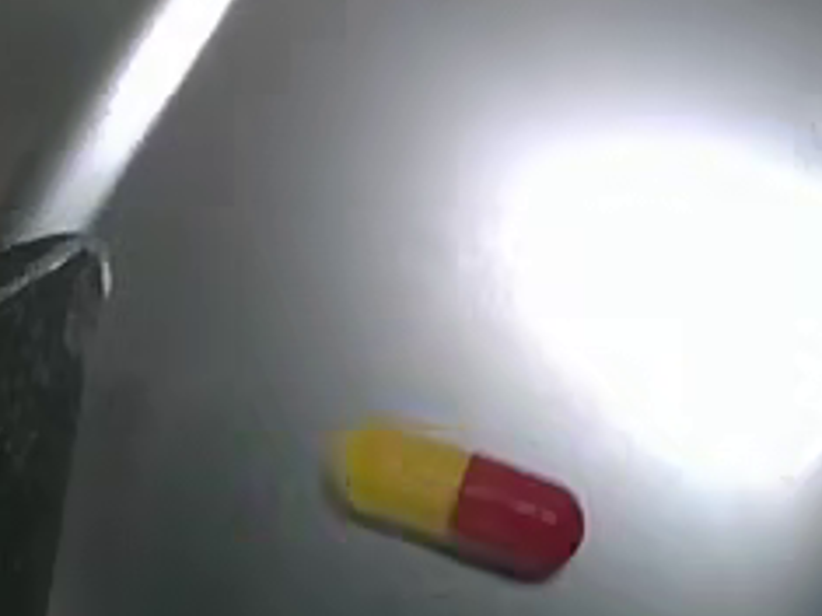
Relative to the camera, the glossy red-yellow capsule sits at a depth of 10.8 centimetres.
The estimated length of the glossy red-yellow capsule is 2.1 centimetres.
